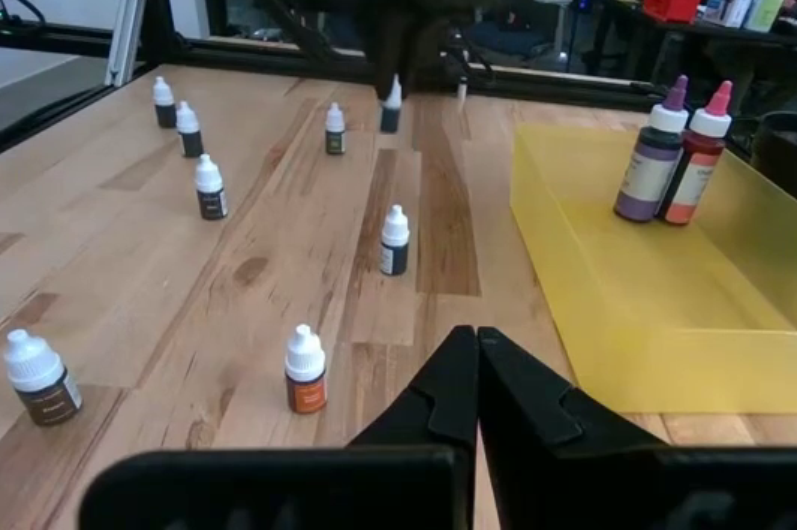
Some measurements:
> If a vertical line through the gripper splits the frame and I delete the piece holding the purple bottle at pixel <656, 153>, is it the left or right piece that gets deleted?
Right
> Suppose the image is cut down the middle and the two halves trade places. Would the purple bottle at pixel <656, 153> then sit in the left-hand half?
Yes
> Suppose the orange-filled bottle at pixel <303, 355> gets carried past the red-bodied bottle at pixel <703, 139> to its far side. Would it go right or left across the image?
Right
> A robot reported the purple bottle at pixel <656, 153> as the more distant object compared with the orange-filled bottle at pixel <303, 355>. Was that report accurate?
Yes
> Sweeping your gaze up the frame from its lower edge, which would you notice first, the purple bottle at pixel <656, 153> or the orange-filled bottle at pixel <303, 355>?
The orange-filled bottle
